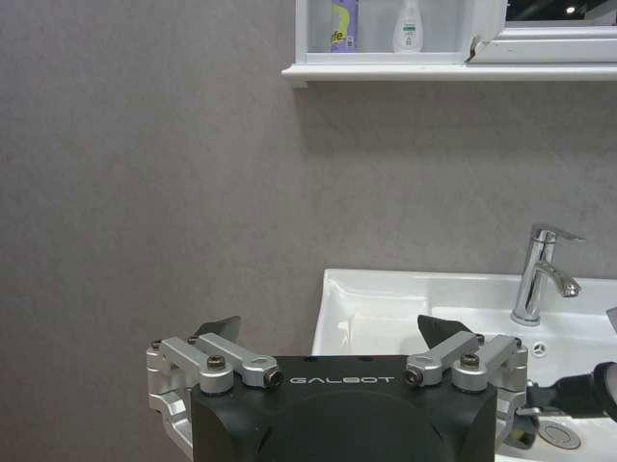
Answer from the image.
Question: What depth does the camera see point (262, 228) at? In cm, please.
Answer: It's about 81.1 centimeters away.

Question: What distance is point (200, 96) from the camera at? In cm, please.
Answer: Roughly 75.7 centimeters from the viewpoint.

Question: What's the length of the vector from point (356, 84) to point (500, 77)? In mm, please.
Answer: approx 250 millimeters

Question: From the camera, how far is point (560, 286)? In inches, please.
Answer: It's roughly 23.8 inches from the lens.

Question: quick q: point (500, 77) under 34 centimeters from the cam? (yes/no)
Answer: no

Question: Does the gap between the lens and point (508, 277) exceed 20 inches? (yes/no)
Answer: yes

